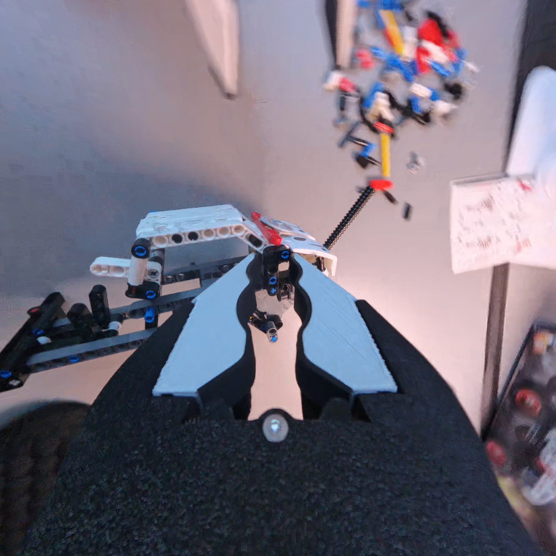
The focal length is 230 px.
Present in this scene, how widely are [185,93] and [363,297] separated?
251 mm

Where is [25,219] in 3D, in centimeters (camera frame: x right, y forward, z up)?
(-18.7, 17.3, 4.3)

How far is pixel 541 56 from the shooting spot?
10.72 inches

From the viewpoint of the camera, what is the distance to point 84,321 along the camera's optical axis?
0.130 metres

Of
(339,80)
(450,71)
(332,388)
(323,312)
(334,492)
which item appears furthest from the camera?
(450,71)

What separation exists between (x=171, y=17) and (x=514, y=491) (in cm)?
62.0

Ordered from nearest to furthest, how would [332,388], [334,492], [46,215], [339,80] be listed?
[334,492] → [332,388] → [46,215] → [339,80]

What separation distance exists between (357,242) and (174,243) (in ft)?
0.621

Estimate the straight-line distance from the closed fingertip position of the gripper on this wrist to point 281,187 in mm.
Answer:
97

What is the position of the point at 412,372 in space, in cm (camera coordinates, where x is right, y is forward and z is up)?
(3.9, 6.8, -2.8)

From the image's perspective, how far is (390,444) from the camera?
0.161 feet

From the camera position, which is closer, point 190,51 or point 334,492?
point 334,492

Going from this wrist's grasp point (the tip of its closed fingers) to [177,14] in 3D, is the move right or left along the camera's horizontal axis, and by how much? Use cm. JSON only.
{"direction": "left", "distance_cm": 7.6}

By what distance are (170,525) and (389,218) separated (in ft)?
0.906

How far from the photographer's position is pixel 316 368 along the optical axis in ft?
0.226

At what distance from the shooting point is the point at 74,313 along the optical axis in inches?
5.05

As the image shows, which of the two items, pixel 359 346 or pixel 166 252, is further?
pixel 166 252

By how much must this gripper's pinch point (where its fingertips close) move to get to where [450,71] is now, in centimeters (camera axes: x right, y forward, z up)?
(17.7, 8.6, 19.7)

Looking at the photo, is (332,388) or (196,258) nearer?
(332,388)

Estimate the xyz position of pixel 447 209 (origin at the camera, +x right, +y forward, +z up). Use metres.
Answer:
(0.198, 0.271, 0.080)

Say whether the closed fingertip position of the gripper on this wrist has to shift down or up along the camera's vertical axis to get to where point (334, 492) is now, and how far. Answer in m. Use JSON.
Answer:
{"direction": "down", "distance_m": 0.054}

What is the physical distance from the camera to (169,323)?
0.274 feet

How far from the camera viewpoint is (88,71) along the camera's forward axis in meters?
0.170

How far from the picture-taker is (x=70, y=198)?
0.178 m

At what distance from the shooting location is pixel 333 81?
0.210 meters

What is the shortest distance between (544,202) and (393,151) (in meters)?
0.233

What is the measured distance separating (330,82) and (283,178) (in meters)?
0.094
